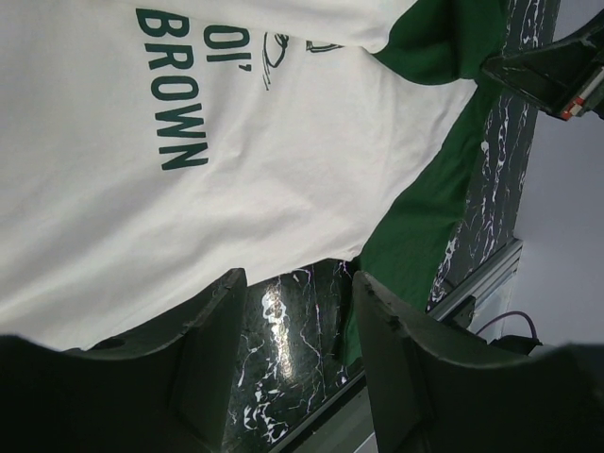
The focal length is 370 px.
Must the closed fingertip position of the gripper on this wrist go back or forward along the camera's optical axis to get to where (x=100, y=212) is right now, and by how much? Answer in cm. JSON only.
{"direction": "forward", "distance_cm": 6.6}

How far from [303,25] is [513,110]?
430mm

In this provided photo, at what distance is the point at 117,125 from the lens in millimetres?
206

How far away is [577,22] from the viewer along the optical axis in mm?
563

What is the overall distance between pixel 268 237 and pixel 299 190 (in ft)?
0.154

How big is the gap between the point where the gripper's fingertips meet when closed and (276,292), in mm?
196

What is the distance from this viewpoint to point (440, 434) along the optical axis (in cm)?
6.4

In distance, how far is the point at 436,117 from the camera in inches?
16.06

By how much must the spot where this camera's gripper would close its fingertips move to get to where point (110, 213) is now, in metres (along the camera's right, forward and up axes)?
(-0.113, 0.069, 0.029)

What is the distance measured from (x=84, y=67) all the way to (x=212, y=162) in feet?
0.289

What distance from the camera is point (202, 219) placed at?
255mm

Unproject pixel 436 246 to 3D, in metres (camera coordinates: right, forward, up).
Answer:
(0.186, 0.514, -0.024)

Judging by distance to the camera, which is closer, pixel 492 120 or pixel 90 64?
pixel 90 64

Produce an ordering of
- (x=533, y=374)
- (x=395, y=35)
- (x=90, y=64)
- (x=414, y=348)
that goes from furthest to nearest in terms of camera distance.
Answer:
1. (x=395, y=35)
2. (x=90, y=64)
3. (x=414, y=348)
4. (x=533, y=374)

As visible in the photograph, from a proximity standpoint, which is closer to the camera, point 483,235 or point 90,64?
point 90,64

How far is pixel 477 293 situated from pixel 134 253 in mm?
644

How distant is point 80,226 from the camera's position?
0.210 meters

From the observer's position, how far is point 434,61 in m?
0.357

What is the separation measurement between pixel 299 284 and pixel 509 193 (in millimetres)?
478

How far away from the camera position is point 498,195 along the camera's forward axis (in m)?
0.613

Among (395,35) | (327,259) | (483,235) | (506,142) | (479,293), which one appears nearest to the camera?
(395,35)

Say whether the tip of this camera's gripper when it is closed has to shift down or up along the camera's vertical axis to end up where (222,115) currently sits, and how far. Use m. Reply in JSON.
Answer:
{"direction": "up", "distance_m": 0.095}

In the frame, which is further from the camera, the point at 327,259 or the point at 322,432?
the point at 322,432

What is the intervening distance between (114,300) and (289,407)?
0.852ft

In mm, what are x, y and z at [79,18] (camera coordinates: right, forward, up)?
(-111, 181, 105)

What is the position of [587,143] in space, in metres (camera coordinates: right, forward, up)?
(0.484, 0.620, 0.147)

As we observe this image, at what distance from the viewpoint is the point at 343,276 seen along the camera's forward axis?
40.1 centimetres
